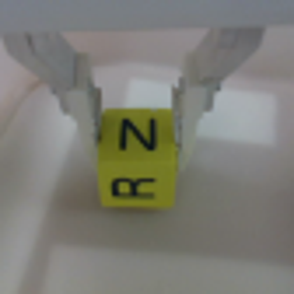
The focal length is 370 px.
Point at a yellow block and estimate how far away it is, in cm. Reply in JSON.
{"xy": [138, 162], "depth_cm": 17.0}
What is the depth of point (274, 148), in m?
0.21
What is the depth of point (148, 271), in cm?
16.1
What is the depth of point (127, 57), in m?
0.26
